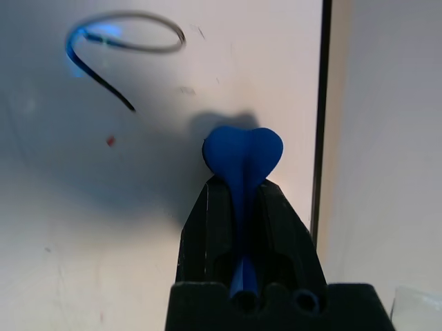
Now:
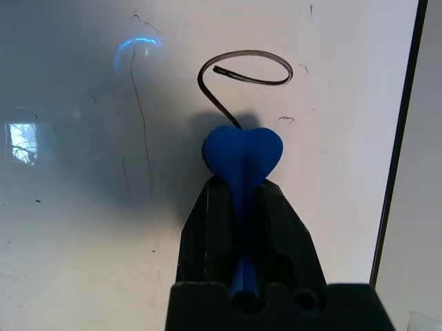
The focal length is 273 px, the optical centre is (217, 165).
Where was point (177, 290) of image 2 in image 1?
on the gripper
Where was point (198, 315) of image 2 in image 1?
on the gripper
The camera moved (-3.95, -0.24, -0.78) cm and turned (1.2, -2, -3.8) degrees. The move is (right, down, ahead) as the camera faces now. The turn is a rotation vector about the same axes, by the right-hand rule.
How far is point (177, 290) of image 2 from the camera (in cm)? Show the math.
Same point in image 1: it moves with the camera, so can't triangulate
Depth by eye ≈ 6.2 cm
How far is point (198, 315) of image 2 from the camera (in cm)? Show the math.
Same point in image 1: it moves with the camera, so can't triangulate
Depth by eye ≈ 5.8 cm
